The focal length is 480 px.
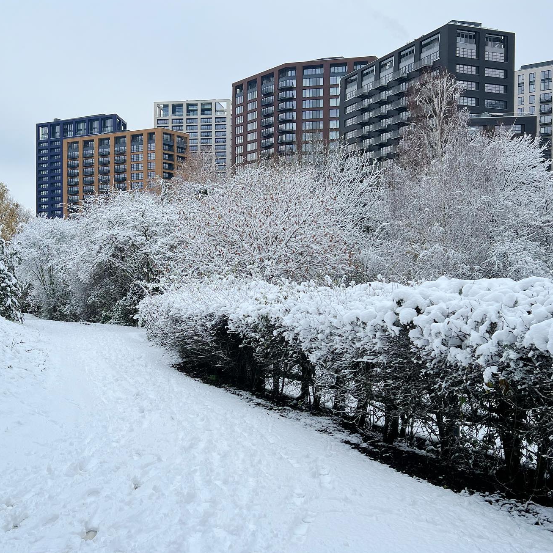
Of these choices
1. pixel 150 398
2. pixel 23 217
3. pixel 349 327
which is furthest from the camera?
pixel 23 217

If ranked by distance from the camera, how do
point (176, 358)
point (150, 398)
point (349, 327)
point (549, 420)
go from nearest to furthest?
point (549, 420) → point (349, 327) → point (150, 398) → point (176, 358)

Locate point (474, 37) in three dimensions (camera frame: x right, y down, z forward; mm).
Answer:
(25329, -30648, 60427)

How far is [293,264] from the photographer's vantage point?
531 inches

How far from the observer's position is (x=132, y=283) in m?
21.9

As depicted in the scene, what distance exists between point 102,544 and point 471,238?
670 inches

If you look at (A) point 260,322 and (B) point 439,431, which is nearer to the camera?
(B) point 439,431

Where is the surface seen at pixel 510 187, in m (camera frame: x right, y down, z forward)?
(9.73, -3.70, 19.74)

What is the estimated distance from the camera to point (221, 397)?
320 inches

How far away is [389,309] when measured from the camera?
15.5ft

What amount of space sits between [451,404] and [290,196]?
1115 centimetres

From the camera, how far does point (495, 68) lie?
199 ft

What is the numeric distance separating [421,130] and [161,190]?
16872mm

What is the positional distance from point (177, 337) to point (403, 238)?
516 inches

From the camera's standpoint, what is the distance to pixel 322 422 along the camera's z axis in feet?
21.7

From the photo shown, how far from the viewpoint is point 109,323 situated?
22.3m

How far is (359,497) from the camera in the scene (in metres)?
4.12

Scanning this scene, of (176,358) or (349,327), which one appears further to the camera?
(176,358)

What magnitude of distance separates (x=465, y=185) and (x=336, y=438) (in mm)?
15332

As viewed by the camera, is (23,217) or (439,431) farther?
(23,217)

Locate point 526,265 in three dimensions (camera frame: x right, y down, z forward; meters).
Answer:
(8.37, -0.38, 15.90)

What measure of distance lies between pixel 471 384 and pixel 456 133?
63.4 feet

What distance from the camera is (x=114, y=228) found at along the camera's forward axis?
2198cm
